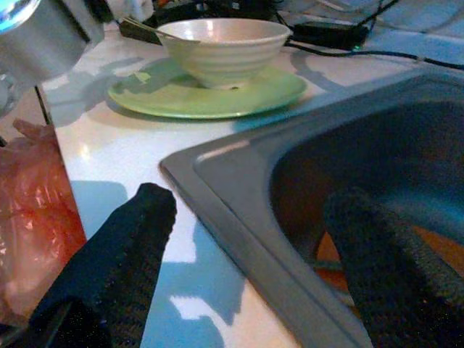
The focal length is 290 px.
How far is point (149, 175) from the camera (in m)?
0.232
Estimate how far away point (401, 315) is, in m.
0.065
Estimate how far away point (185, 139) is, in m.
0.275
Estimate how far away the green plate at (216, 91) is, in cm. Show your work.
Physical size ≈ 22.0 cm
Edges: (115, 83), (296, 98)
Size in the image = √((296 - 115)² + (98 - 83)²) = 182 px
Distance = focal length · physical size / size in the image = 290 · 22.0 / 182 = 35.1 cm
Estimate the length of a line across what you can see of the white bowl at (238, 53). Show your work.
Physical size ≈ 12.1 cm
Edges: (169, 53), (277, 53)
Size in the image = 277 - 169 = 108 px
